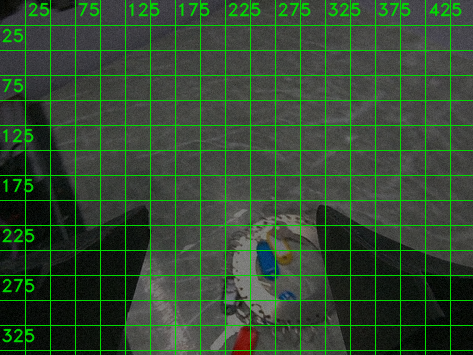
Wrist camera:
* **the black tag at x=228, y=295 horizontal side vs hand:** left
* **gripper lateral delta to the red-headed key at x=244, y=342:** 0.8 centimeters right
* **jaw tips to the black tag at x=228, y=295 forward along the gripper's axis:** 3.5 centimeters
